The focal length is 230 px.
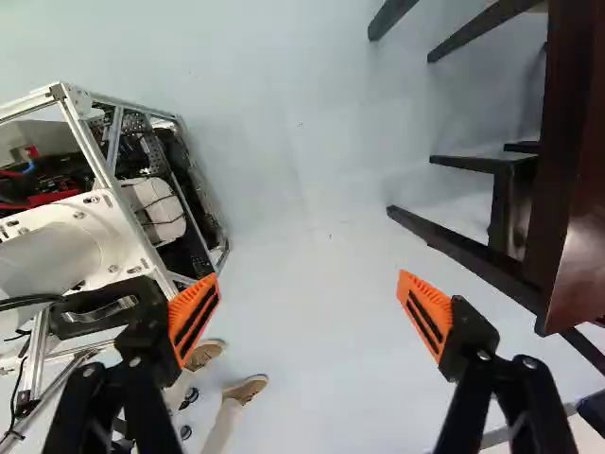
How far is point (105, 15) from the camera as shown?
73.3cm

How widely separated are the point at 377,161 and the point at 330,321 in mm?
860

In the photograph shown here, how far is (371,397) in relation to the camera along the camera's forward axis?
4.935 feet

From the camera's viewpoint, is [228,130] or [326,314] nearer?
[228,130]

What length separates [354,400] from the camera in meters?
1.495

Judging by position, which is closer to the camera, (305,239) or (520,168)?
(520,168)

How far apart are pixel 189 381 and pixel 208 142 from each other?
1.126m

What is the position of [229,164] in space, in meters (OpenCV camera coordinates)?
(-0.333, -0.293, 0.925)

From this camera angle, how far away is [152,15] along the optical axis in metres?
0.742

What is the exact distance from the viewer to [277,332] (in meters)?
1.243

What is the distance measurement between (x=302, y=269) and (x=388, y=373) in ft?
3.125

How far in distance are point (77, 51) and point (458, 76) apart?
142.0 cm

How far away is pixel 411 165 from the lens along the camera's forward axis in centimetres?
98.7

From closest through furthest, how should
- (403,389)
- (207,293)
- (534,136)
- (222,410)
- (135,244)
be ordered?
(207,293)
(135,244)
(534,136)
(222,410)
(403,389)

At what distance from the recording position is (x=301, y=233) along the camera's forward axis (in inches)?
41.61

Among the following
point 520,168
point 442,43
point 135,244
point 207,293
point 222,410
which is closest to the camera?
point 207,293

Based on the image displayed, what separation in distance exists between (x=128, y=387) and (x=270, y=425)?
185.6 centimetres

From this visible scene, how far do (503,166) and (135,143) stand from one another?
1028 mm

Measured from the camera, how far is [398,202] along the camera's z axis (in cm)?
104.4

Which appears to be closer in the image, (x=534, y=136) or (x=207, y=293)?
(x=207, y=293)

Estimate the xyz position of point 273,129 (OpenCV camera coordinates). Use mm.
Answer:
(-147, -422, 894)

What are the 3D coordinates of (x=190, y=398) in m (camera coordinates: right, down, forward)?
(-0.693, 0.940, 1.288)

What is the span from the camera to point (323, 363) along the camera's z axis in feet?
4.455
